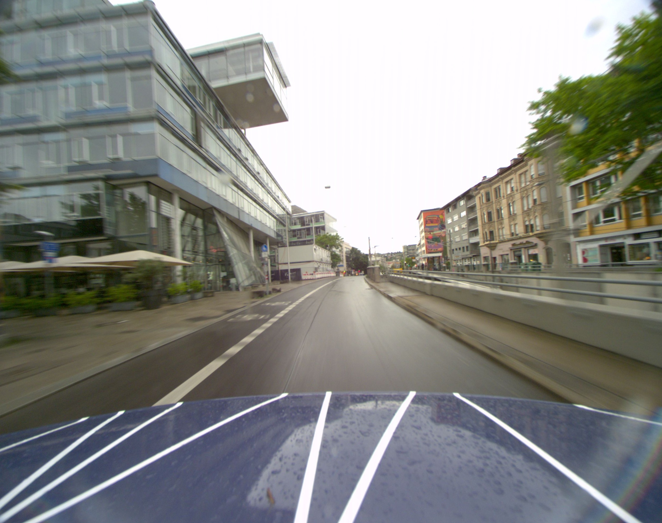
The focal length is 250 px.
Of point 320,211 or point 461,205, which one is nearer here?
point 461,205

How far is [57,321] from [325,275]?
128 ft

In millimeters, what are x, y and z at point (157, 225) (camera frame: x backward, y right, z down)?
(-19930, -14028, -2872)

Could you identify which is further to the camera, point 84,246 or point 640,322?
point 84,246

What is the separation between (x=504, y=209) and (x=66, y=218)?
54.7m

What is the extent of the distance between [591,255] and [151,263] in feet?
138

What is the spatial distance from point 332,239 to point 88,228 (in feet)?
163

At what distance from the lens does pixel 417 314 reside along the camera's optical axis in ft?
24.3

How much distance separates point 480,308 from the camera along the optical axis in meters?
6.58

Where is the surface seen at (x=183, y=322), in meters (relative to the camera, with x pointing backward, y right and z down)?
(-8.43, -5.09, 2.10)

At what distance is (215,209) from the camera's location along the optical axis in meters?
23.3

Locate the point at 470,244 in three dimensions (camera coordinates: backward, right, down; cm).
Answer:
(-5575, 3103, -367)

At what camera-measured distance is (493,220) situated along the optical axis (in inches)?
1821

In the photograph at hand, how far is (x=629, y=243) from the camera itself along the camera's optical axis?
2491cm

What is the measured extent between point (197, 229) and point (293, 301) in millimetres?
14782

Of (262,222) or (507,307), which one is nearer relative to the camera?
(507,307)

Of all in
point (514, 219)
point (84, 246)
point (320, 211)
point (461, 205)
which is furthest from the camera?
point (320, 211)

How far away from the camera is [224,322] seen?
8.03m

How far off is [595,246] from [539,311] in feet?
116

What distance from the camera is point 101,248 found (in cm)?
1768

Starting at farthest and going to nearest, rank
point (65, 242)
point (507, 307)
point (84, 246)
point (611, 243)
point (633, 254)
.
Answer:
1. point (611, 243)
2. point (633, 254)
3. point (84, 246)
4. point (65, 242)
5. point (507, 307)

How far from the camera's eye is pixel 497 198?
45542mm

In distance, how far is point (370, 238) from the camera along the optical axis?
35287 millimetres
